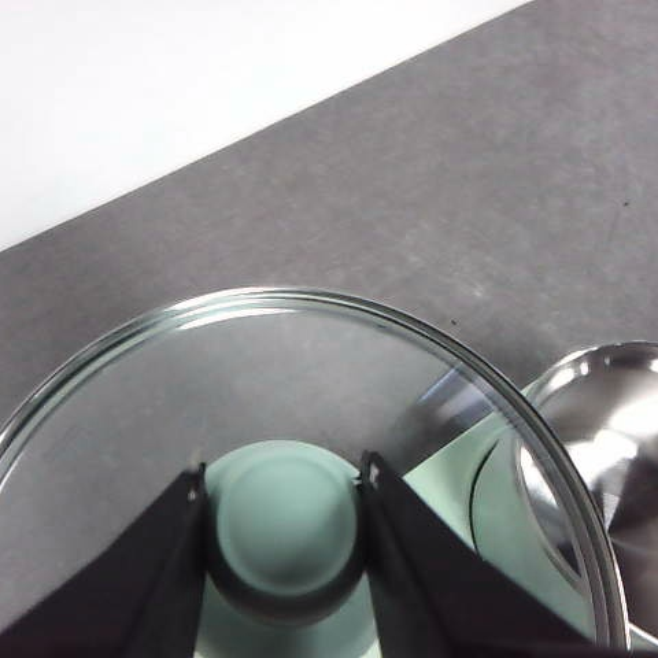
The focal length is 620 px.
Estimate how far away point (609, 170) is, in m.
0.61
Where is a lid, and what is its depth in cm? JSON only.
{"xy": [214, 373], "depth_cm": 46.2}
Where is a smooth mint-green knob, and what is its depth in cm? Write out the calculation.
Location: (284, 513)
Opposite edges: (280, 440), (288, 622)
Apparent span = √((288 - 280)² + (622 - 440)²) = 182 px
Physical span ≈ 3.0 cm
Distance = focal length · physical span / apparent span = 620 · 3.0 / 182 = 10.2 cm
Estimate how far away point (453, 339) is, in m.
0.17
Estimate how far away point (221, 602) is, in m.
0.11
